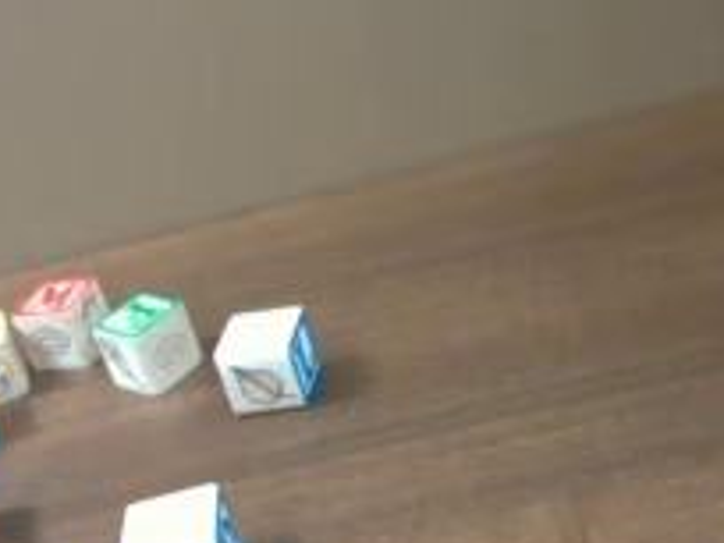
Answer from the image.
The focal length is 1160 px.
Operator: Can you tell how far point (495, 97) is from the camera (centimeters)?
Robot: Roughly 62.0 centimeters
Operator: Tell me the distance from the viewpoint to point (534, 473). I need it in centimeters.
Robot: Roughly 39.1 centimeters
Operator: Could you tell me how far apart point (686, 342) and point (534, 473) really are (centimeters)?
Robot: Roughly 8.6 centimeters
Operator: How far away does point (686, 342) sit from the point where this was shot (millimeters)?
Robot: Roughly 430 millimeters
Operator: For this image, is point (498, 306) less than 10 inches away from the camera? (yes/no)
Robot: No
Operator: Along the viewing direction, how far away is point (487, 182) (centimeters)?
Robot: Roughly 59.5 centimeters
